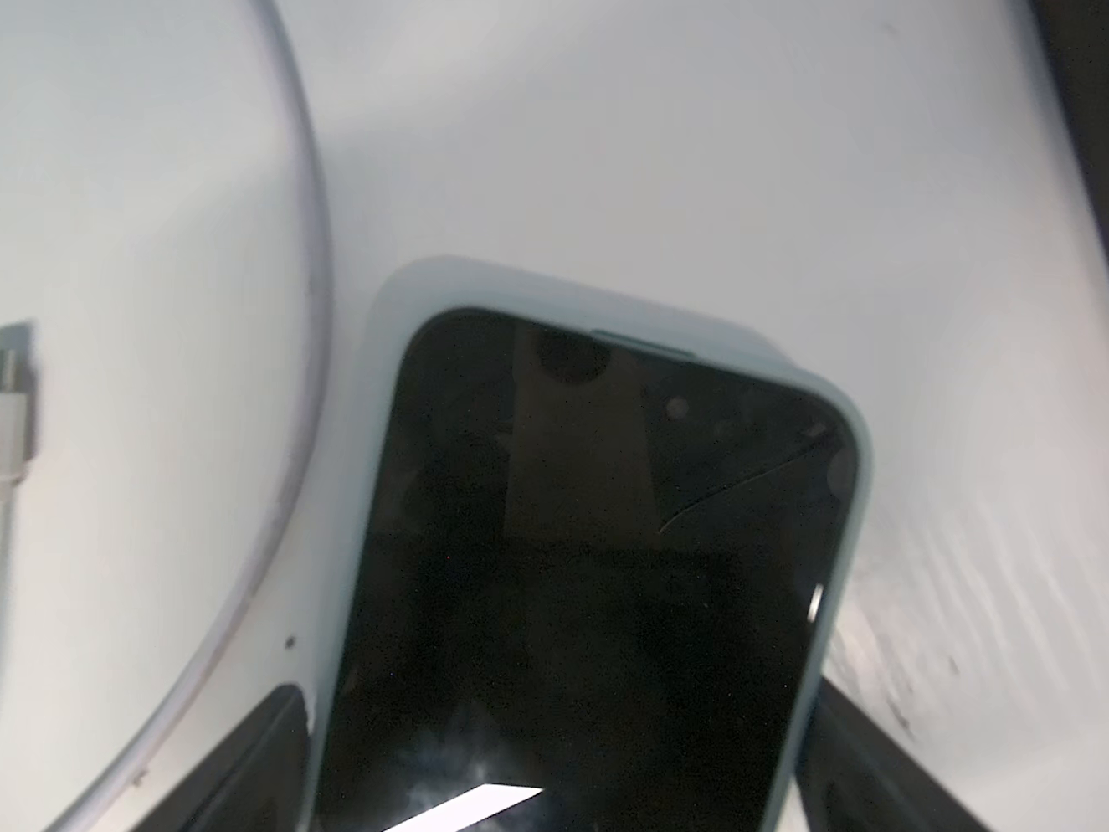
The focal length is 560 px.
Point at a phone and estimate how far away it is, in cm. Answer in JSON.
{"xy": [606, 523], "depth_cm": 8.8}
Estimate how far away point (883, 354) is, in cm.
9.4
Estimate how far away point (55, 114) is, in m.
0.100
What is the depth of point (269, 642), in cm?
10.4
